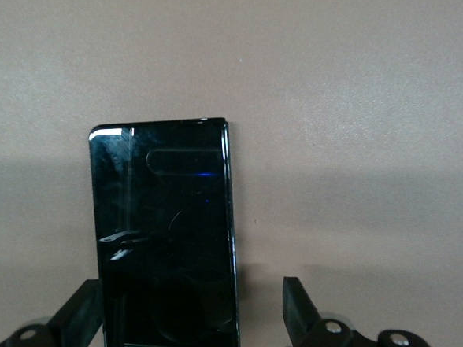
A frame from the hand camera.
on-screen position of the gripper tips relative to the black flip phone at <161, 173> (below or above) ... Below.
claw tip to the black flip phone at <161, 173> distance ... 0.06 m.
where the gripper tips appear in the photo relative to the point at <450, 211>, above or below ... Below.
